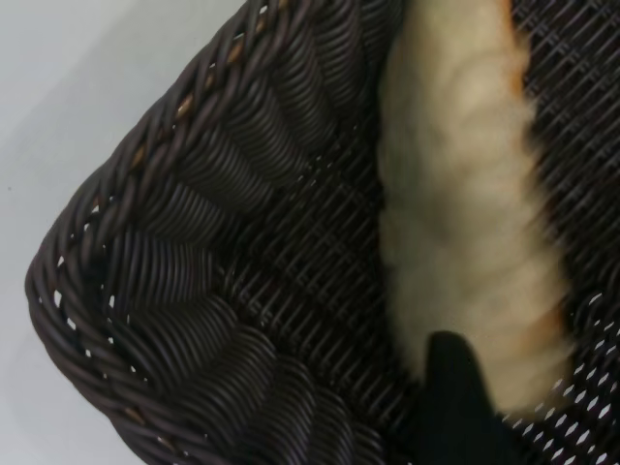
Where along the depth axis is pixel (79,431), counting from the camera in centimetres? Number only.
26.2

Pixel (52,439) and pixel (86,43): distance in centimetres? Number only.
17.6

Check: pixel (77,82) nearer than 15 cm to camera? Reply YES or NO.
NO.

